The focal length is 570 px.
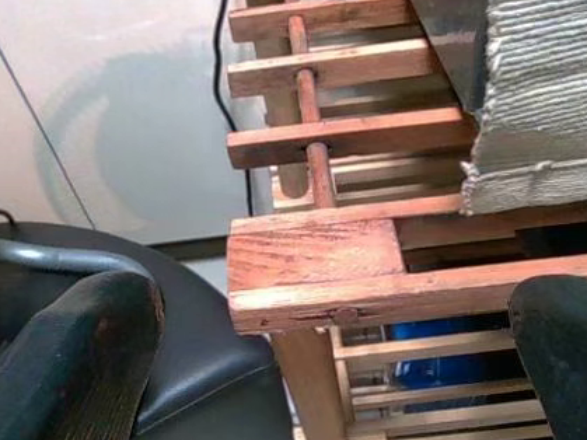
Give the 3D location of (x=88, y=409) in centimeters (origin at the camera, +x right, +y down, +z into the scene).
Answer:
(-2.5, 2.4, 7.0)

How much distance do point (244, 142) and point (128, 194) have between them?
0.635 metres

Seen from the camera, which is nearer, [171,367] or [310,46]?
[310,46]

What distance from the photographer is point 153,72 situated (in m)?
0.683

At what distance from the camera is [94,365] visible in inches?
2.82

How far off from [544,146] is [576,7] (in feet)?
0.122

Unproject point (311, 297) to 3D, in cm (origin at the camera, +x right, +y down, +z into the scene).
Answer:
(0.5, 2.4, 17.4)

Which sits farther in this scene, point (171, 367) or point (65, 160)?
point (65, 160)

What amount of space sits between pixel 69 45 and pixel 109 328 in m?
0.658

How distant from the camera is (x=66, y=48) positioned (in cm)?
66.0

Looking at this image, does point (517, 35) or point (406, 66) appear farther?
point (406, 66)

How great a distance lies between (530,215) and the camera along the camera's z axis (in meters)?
0.186

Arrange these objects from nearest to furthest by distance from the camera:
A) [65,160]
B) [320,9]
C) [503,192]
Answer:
1. [503,192]
2. [320,9]
3. [65,160]

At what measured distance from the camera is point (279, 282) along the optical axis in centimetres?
17.8

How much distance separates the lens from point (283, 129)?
23.3 centimetres

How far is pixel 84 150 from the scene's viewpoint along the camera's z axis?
0.775m

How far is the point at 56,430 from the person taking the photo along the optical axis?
61 millimetres

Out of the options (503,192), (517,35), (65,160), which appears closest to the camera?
(517,35)

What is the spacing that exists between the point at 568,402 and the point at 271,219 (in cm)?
12.4

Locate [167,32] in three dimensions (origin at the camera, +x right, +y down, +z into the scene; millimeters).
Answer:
(-140, -207, 642)

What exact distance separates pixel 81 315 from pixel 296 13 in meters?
0.251

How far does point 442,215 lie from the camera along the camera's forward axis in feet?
0.614

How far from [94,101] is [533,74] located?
2.201ft
